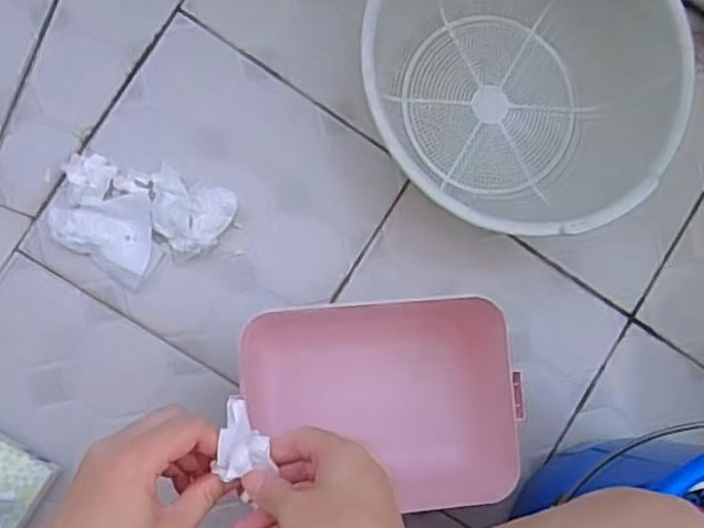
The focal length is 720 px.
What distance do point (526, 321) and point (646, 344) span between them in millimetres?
143

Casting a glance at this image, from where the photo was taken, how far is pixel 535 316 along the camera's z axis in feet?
2.701

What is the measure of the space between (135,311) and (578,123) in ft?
1.753

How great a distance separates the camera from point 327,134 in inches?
31.61

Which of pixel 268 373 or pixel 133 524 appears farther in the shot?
pixel 268 373

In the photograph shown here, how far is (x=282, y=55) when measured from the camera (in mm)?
812

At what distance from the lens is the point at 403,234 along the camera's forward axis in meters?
0.796

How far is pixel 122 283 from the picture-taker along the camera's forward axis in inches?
29.12

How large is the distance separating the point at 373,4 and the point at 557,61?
0.865 feet

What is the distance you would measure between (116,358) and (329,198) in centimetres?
28.1

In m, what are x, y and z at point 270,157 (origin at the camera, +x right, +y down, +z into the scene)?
(-0.088, -0.111, 0.791)

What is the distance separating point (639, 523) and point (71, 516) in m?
0.308

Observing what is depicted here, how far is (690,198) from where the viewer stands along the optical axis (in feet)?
2.824

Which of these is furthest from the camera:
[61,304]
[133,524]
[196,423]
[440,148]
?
[440,148]

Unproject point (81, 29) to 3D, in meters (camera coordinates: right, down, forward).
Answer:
(-0.284, -0.242, 0.782)

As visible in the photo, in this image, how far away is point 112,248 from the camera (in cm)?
73.7

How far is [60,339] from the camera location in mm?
729

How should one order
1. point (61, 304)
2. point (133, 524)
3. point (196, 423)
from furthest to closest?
point (61, 304) → point (196, 423) → point (133, 524)

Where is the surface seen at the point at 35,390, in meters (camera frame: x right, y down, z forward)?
(-0.323, 0.130, 0.722)

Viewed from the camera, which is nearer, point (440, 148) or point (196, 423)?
point (196, 423)

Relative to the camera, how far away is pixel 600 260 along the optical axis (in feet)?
2.726

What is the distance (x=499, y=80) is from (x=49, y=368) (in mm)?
577

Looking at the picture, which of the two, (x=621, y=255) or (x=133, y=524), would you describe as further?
(x=621, y=255)
